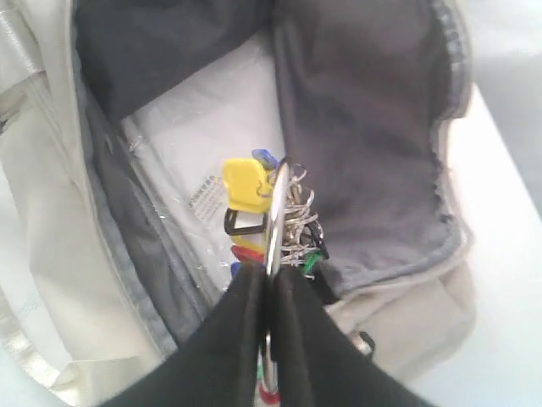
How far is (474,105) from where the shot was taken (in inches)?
22.24

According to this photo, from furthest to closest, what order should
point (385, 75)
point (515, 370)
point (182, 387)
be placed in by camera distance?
point (515, 370)
point (385, 75)
point (182, 387)

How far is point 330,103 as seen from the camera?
38.0 cm

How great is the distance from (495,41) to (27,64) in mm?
590

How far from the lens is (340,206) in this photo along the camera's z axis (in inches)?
14.74

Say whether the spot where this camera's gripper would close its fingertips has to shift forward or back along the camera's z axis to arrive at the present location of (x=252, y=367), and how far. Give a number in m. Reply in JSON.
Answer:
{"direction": "back", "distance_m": 0.050}

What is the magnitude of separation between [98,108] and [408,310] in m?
0.27

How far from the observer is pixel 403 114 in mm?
390

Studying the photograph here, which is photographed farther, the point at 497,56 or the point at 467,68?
the point at 497,56

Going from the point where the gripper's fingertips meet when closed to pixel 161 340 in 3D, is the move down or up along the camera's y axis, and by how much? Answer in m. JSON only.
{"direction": "down", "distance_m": 0.068}

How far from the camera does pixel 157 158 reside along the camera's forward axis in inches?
13.02

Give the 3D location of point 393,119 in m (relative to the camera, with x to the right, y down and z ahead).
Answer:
(0.115, -0.062, 0.391)

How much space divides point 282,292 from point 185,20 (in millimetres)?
258

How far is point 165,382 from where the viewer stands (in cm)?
6.3

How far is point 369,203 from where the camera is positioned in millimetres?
382

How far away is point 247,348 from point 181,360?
12 mm

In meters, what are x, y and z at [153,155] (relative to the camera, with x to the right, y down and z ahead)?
(-0.092, -0.023, 0.330)

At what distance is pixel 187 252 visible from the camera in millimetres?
332

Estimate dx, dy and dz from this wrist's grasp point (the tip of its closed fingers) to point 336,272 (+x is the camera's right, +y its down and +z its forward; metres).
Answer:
(0.049, 0.031, 0.183)

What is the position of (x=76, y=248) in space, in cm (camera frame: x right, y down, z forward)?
(-13.7, 4.5, 29.7)

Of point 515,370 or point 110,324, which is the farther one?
point 515,370

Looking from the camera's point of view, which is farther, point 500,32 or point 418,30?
point 500,32

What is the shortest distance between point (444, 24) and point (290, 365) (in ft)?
0.99

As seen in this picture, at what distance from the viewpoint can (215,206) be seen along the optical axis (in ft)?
1.15

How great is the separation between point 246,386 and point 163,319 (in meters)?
0.23

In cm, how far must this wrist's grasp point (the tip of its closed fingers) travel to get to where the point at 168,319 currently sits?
17.9

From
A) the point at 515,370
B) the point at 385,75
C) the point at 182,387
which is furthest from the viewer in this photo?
the point at 515,370
